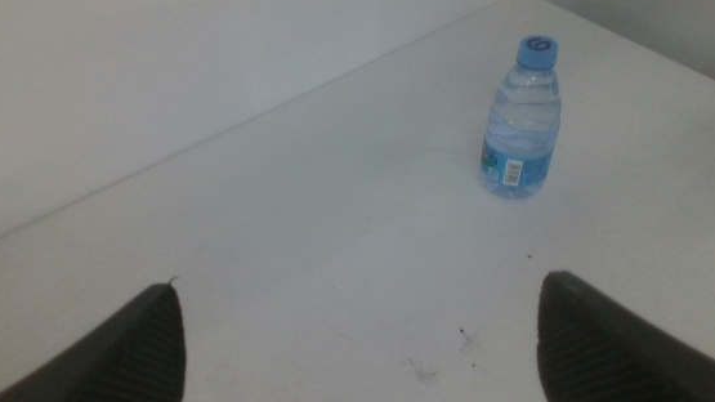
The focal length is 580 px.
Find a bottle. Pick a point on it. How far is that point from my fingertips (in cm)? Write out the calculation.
Where the fingertips would meet: pixel (368, 313), depth ~ 11.9 cm
Bottle: pixel (524, 112), depth ~ 50.3 cm
Forward = object depth - fingertip depth = 50.3 - 11.9 = 38.4 cm
Right of the fingertips ~ 14.7 cm
Down from the fingertips ~ -8.1 cm
Straight-line distance = sqrt(forward**2 + right**2 + down**2) = sqrt(38.4**2 + 14.7**2 + (-8.1)**2) = 41.9 cm
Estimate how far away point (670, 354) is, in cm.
8.3
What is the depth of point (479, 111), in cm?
67.4
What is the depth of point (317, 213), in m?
0.585
